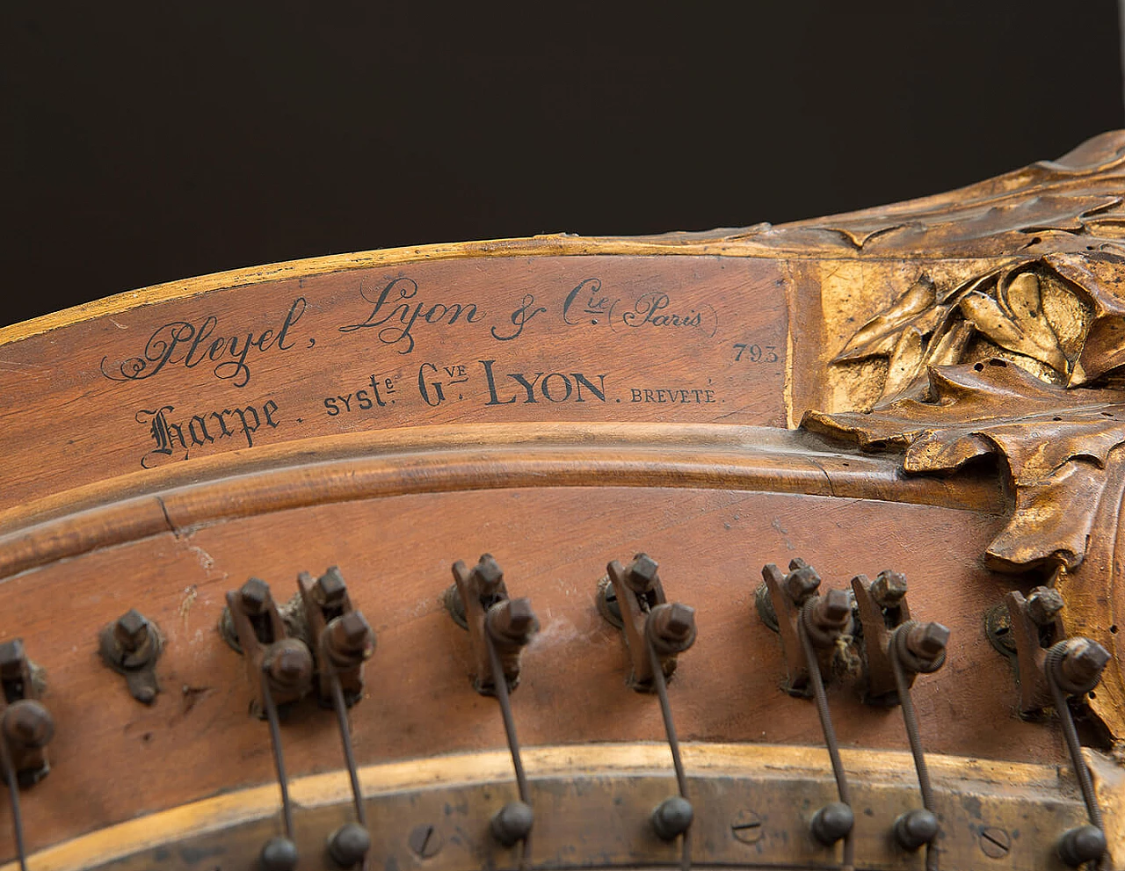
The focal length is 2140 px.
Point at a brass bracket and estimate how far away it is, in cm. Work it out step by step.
Pixel: (336, 635)
Edge pixels: (323, 574), (350, 706)
Size in pixels = √((350 − 323)² + (706 − 574)²) = 135 px
Physical size ≈ 3.1 cm
Depth = focal length × physical size ÷ size in pixels = 2140 × 3.1 ÷ 135 = 49.1 cm
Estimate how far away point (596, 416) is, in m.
0.59
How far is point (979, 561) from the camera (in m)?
0.56
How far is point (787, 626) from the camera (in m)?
0.52
